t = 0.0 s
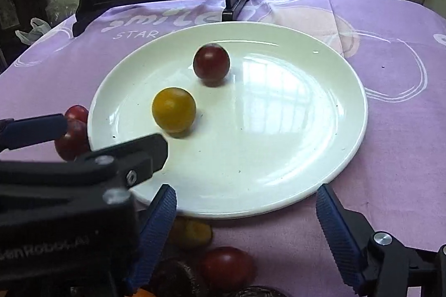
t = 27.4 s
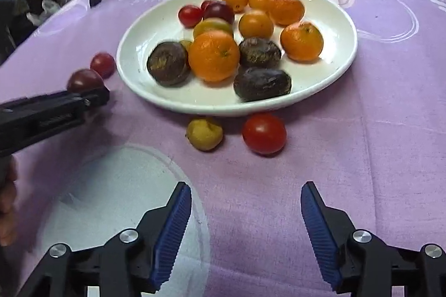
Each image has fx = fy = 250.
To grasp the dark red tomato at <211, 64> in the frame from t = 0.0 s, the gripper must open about 4 cm.
